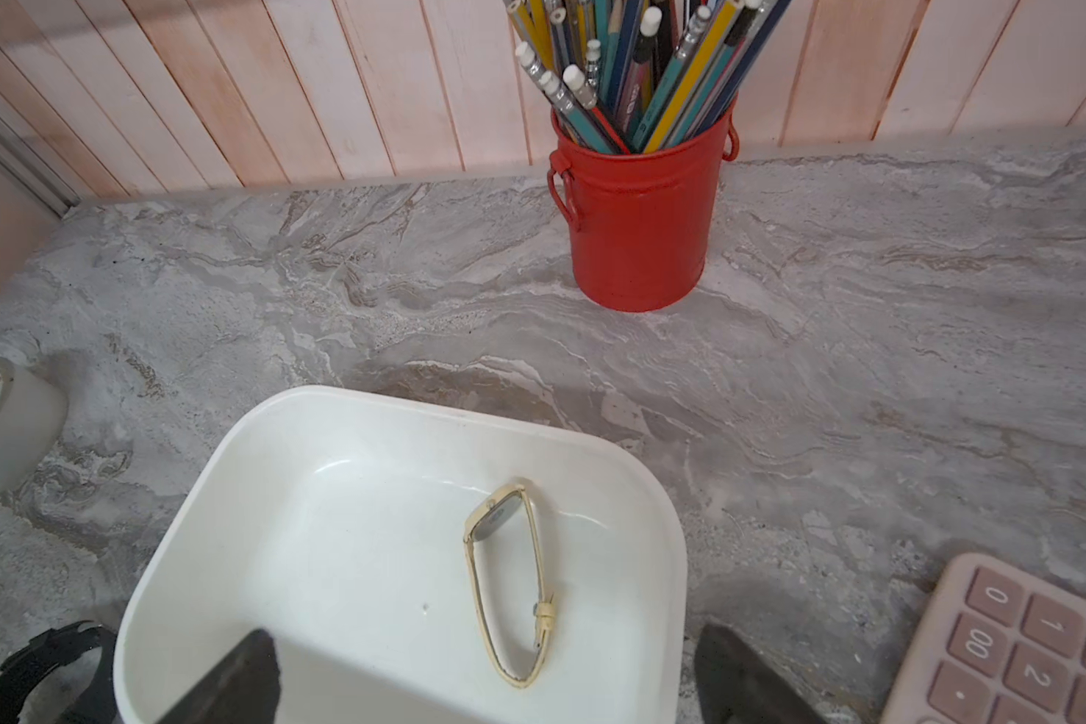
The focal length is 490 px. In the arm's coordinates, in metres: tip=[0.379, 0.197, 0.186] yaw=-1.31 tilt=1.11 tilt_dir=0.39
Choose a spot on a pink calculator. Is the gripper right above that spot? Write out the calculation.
Pink calculator: at (1053, 718)
Spot straight below the gripper: (584, 720)
Gap right in the image ≈ 0.174 m
Gap up in the image ≈ -0.001 m
Image right, in the arm's axes = (cos(yaw), sin(yaw)) = (cos(-1.31), sin(-1.31)) = (0.258, -0.966)
Image up, in the arm's axes = (-sin(yaw), cos(yaw)) = (0.966, 0.258)
Move = gap right · image right + gap up · image up = 0.174 · (0.258, -0.966) + (-0.001) · (0.966, 0.258) = (0.044, -0.168) m
Goal = tip + move = (0.379, 0.197) + (0.044, -0.168) = (0.423, 0.029) m
Length of the move = √(0.044² + (-0.168)²) = 0.174 m
Lined up (within 0.02 m)? 0.174 ≥ 0.02, so no
